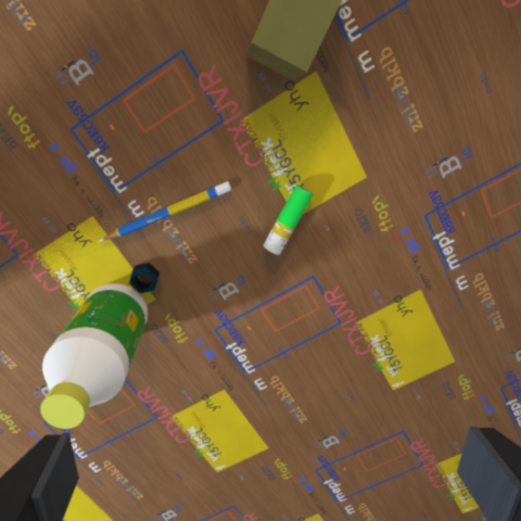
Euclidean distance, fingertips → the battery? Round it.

27 cm

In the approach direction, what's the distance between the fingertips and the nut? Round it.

28 cm

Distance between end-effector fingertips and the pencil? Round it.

29 cm

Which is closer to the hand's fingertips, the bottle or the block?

the bottle

